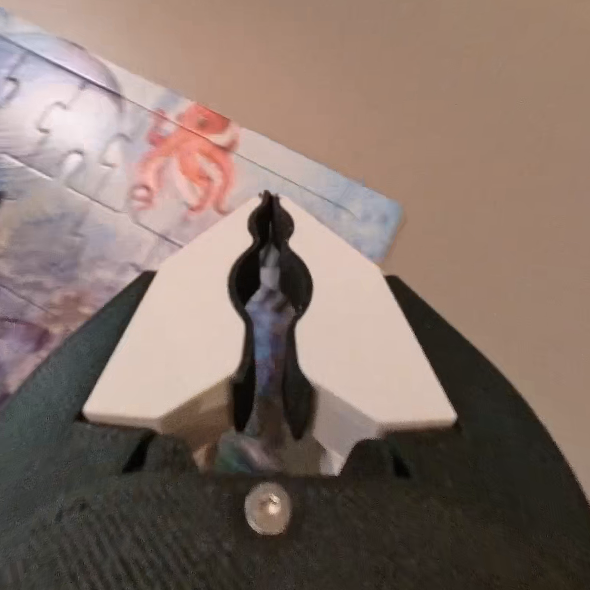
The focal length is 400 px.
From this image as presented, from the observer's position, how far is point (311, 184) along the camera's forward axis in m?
0.171

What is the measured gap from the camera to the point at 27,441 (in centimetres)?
6.2

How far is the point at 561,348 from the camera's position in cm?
17.4

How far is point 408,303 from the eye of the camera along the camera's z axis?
0.293 ft

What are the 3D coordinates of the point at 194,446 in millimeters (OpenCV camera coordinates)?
(-18, 26, 75)

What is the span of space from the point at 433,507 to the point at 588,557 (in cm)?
2.0

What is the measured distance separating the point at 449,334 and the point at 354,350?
0.066 ft

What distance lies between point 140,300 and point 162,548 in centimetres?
4.8

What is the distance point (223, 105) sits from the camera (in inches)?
6.72

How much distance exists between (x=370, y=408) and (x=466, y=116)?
164mm

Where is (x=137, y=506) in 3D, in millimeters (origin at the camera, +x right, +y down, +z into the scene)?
(-20, 26, 53)

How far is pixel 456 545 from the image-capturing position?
5.3 centimetres

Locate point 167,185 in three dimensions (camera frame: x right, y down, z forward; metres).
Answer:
(-0.057, -0.050, 0.166)

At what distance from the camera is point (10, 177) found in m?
0.160

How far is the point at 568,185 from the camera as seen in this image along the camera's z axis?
18.1cm

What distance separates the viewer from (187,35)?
0.564 feet
